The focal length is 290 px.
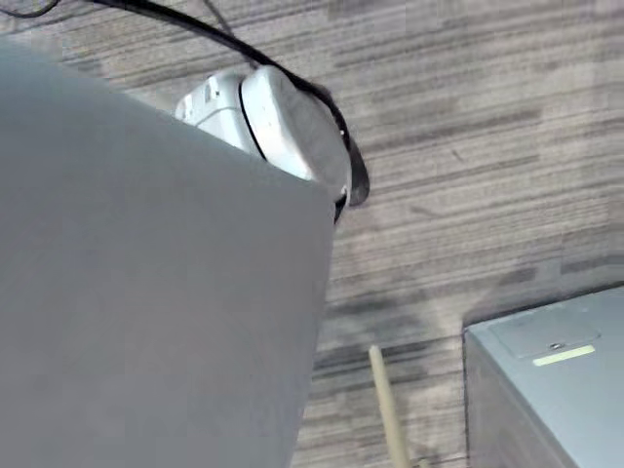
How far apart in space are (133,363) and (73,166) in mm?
46

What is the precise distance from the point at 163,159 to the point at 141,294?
0.125 feet

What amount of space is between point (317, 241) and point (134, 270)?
0.10 meters

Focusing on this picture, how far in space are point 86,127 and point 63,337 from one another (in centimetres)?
4.6

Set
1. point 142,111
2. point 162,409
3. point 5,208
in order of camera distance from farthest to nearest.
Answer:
point 142,111 → point 162,409 → point 5,208

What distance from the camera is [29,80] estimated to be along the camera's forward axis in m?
0.06

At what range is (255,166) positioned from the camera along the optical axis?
12.1cm

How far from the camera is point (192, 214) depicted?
93mm

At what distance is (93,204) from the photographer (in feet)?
0.21

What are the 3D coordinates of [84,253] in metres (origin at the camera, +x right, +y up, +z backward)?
(-0.050, -0.003, -0.062)

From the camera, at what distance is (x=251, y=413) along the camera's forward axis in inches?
4.08

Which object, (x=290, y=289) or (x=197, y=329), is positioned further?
(x=290, y=289)

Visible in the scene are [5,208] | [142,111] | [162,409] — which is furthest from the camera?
[142,111]

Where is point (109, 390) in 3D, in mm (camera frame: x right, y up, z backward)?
(-49, -35, -68)

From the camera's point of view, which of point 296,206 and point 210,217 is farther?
point 296,206

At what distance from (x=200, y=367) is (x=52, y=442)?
3.6 centimetres

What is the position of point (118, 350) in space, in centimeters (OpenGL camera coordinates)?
(-4.7, -2.5, -6.7)

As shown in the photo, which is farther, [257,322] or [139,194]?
[257,322]

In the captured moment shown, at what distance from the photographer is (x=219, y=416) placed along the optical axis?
0.09 m

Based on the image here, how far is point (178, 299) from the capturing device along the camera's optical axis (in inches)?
3.33

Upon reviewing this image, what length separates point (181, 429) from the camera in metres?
0.08

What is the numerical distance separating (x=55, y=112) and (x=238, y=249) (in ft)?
0.20

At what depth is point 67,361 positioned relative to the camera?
2.48 inches
